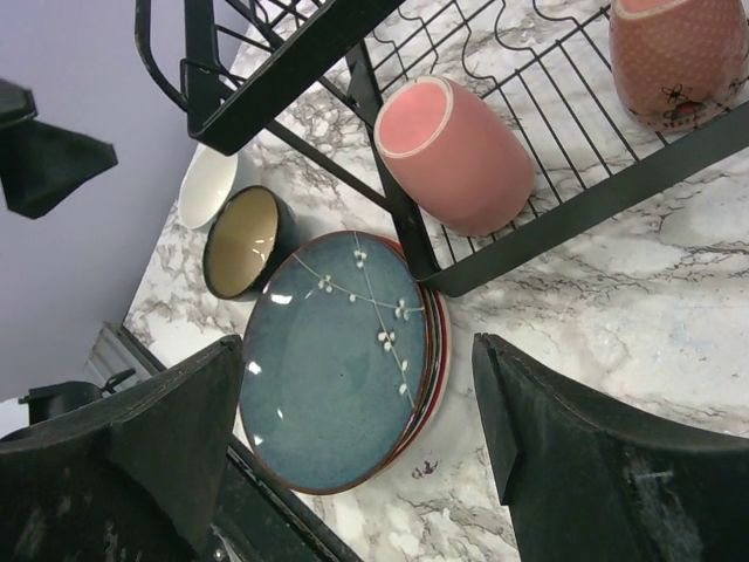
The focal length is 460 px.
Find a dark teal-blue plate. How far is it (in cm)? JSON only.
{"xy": [336, 333], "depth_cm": 39.6}
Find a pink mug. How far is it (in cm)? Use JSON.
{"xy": [451, 152], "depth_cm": 27.1}
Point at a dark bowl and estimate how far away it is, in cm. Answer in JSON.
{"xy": [253, 234], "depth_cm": 51.3}
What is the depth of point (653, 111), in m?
0.273
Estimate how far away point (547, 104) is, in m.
0.373
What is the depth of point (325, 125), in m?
0.546
